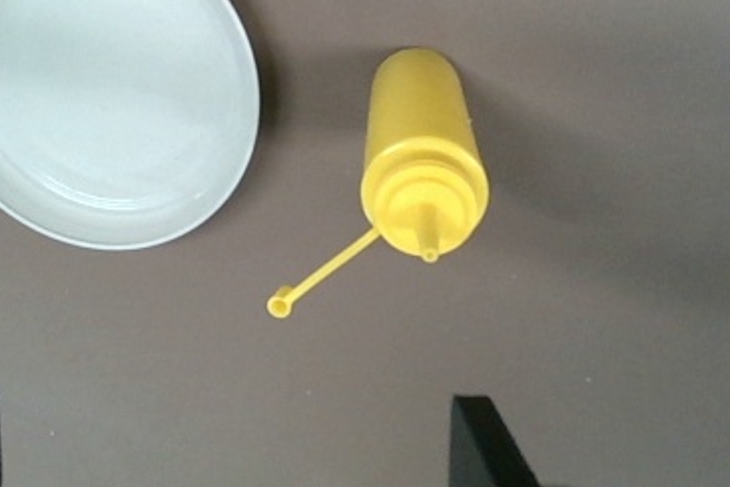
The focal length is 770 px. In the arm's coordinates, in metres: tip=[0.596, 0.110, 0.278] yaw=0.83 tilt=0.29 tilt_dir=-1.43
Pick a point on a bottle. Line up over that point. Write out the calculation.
Bottle: pixel (421, 150)
Spot straight below the gripper: (350, 74)
Gap right in the picture ≈ 0.039 m
Gap up in the picture ≈ 0.009 m (as if seen from straight overhead; perspective puts the point's pixel below the landing spot)
Picture right, in the arm's axes = (cos(yaw), sin(yaw)) = (cos(0.83), sin(0.83)) = (0.675, 0.738)
Picture up, in the arm's axes = (-sin(yaw), cos(yaw)) = (-0.738, 0.675)
Move = gap right * picture right + gap up * picture up = 0.039 * (0.675, 0.738) + 0.009 * (-0.738, 0.675) = (0.020, 0.035) m
New position = tip + move = (0.596, 0.110) + (0.020, 0.035) = (0.616, 0.145) m
Length of the move = sqrt(0.020^2 + 0.035^2) = 0.040 m
Lined up already (within 0.02 m)? 0.040 >= 0.02, so no
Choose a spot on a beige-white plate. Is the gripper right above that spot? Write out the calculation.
Beige-white plate: pixel (92, 76)
Spot straight below the gripper: (350, 74)
Gap right in the picture ≈ -0.147 m
Gap up in the picture ≈ -0.006 m
Picture right, in the arm's axes = (cos(yaw), sin(yaw)) = (cos(0.83), sin(0.83)) = (0.675, 0.738)
Picture up, in the arm's axes = (-sin(yaw), cos(yaw)) = (-0.738, 0.675)
Move = gap right * picture right + gap up * picture up = -0.147 * (0.675, 0.738) + (-0.006) * (-0.738, 0.675) = (-0.095, -0.113) m
New position = tip + move = (0.596, 0.110) + (-0.095, -0.113) = (0.501, -0.003) m
Length of the move = sqrt((-0.095)^2 + (-0.113)^2) = 0.148 m
Lined up (within 0.02 m)? 0.148 >= 0.02, so no
